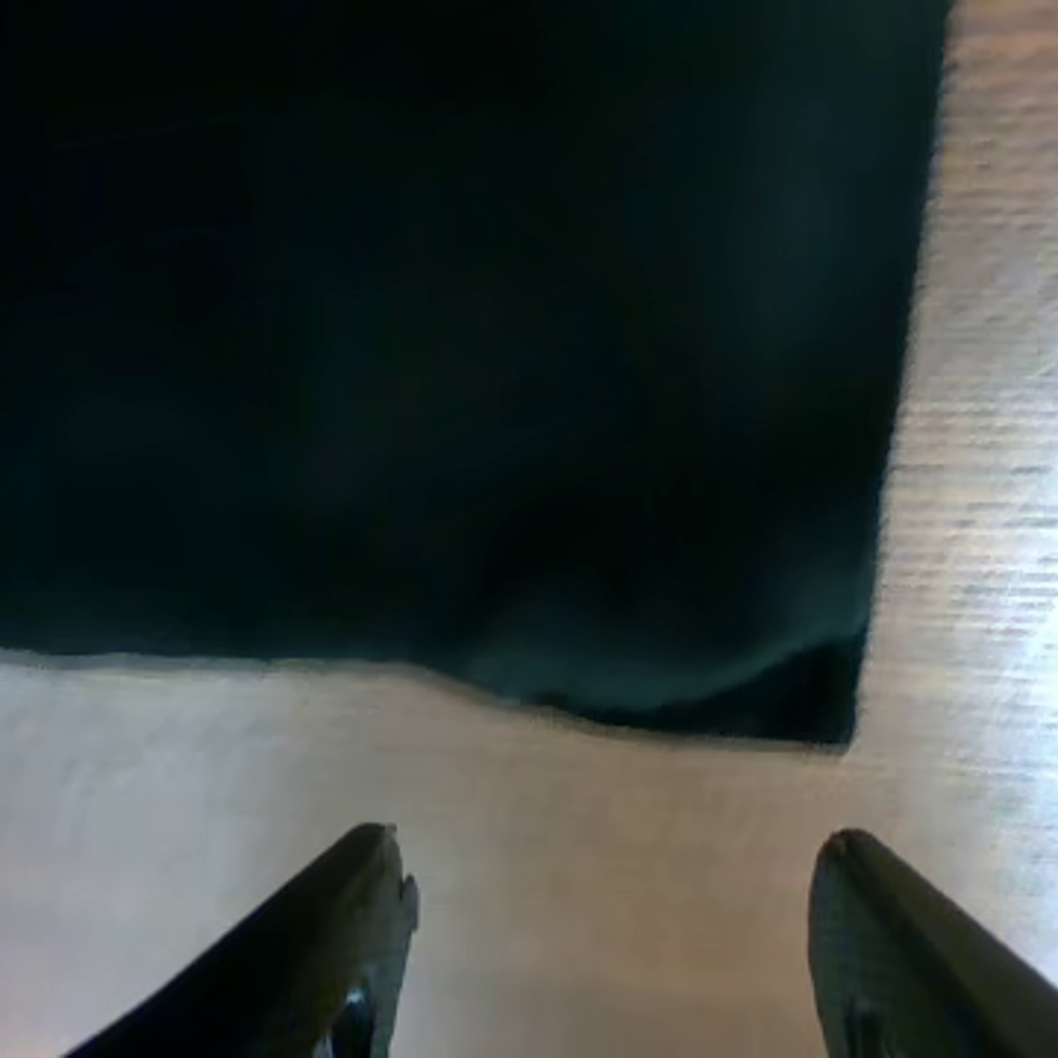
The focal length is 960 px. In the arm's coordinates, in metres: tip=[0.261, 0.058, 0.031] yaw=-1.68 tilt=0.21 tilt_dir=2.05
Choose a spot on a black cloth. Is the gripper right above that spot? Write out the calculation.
Black cloth: at (304, 327)
Spot straight below the gripper: (648, 674)
Gap right in the picture ≈ -0.044 m
Gap up in the picture ≈ 0.040 m
Picture right, in the arm's axes = (cos(yaw), sin(yaw)) = (cos(-1.68), sin(-1.68)) = (-0.109, -0.994)
Picture up, in the arm's axes = (-sin(yaw), cos(yaw)) = (0.994, -0.109)
Move = gap right × picture right + gap up × picture up = -0.044 × (-0.109, -0.994) + 0.040 × (0.994, -0.109) = (0.045, 0.039) m
New position = tip + move = (0.261, 0.058) + (0.045, 0.039) = (0.306, 0.097) m
Distance to move = √(0.045² + 0.039²) = 0.060 m
Lined up (within 0.02 m)? 0.060 ≥ 0.02, so no
